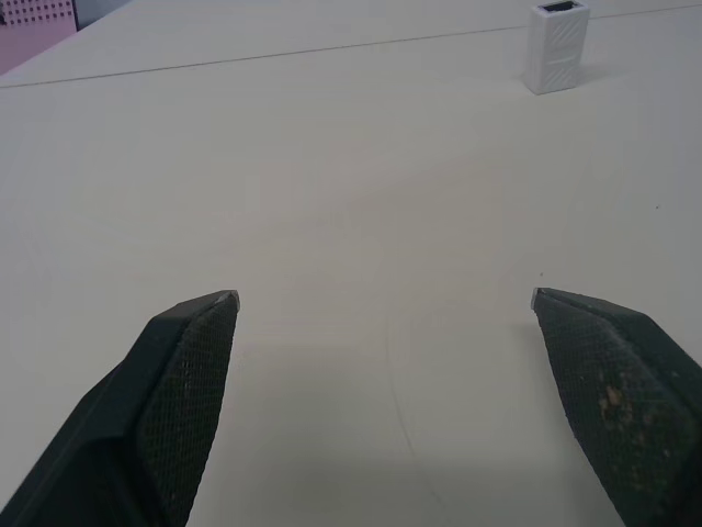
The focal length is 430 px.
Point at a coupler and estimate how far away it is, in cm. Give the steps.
Pixel: (557, 45)
Opposite edges: (526, 43), (582, 51)
Apparent span = √((582 - 526)² + (51 - 43)²) = 57 px
Physical span ≈ 2.6 cm
Distance from the camera = focal length × physical span / apparent span = 430 × 2.6 / 57 = 19.6 cm
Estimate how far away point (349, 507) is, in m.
0.093
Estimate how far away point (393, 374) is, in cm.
11.5
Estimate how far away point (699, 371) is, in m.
0.061
